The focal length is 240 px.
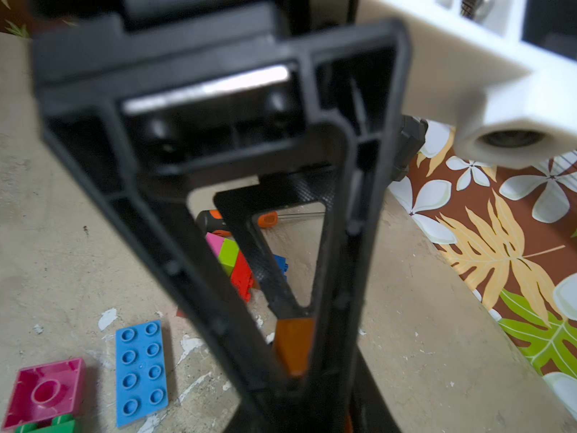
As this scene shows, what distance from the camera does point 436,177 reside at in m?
0.546

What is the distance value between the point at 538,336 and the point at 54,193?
2.605 ft

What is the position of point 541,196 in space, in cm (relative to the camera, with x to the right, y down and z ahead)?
(46.6, -3.4, 40.8)

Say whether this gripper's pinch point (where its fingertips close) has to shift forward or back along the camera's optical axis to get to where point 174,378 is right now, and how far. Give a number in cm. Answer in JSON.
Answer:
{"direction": "forward", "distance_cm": 12.6}

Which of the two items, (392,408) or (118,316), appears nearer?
(118,316)

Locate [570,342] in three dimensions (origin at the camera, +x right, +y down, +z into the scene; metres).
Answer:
(0.518, 0.216, 0.402)

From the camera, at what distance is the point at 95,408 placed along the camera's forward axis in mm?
194

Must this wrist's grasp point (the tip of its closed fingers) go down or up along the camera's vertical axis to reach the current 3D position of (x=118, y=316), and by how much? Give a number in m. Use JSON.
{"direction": "down", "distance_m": 0.034}

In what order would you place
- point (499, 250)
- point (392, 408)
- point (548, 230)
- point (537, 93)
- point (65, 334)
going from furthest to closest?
point (499, 250)
point (548, 230)
point (392, 408)
point (65, 334)
point (537, 93)

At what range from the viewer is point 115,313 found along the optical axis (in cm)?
23.4

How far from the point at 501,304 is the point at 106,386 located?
65.5cm

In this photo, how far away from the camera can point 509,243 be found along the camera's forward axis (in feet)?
1.492

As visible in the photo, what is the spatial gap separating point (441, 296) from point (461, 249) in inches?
6.28

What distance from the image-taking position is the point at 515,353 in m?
0.420

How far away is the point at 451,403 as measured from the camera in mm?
307

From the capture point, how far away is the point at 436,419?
0.938ft

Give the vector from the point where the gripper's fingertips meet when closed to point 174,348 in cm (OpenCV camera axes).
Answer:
(-11.3, 6.3, 13.9)

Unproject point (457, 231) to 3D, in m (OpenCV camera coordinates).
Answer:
(0.389, 0.032, 0.528)

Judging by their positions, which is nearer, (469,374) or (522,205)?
(469,374)

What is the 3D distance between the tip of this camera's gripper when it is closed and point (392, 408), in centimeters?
26.4

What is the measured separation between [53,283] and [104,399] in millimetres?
105

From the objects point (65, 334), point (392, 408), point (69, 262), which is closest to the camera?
point (65, 334)

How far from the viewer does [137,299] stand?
24.8 centimetres

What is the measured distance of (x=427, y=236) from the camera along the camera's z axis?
0.581m

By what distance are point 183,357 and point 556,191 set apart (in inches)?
24.25

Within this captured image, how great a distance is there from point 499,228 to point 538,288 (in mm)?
122

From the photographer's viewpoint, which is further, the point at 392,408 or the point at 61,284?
the point at 392,408
